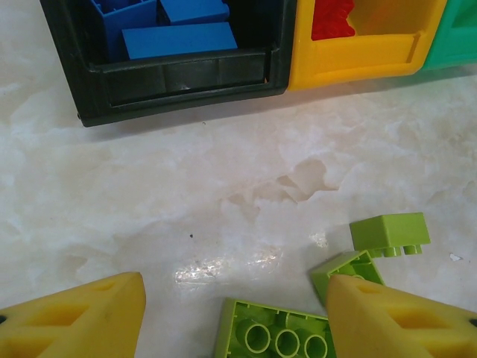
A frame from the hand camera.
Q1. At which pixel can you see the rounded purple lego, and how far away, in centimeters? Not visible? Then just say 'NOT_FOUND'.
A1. NOT_FOUND

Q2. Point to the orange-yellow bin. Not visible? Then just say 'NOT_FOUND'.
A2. (351, 56)

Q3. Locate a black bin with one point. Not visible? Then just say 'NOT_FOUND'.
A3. (179, 78)

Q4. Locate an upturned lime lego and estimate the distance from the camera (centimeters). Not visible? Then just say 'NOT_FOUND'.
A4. (276, 339), 14.3 centimetres

